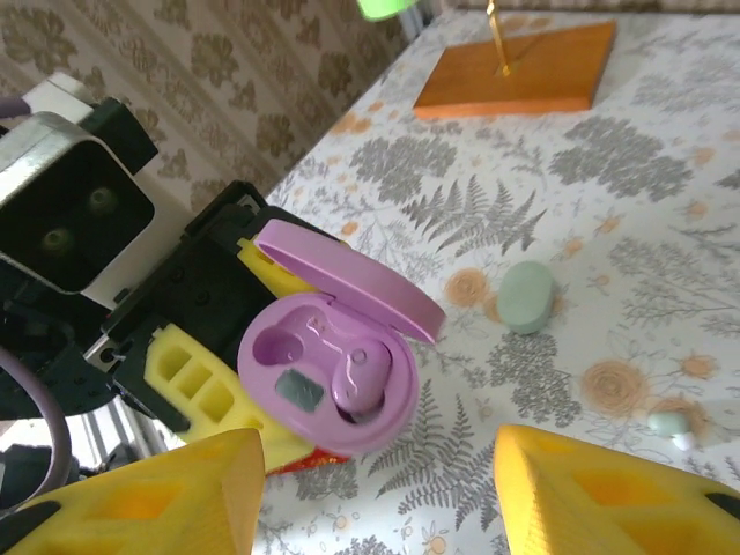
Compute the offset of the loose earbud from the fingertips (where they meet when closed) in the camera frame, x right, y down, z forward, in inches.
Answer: [7.3, 2.3, 7.3]
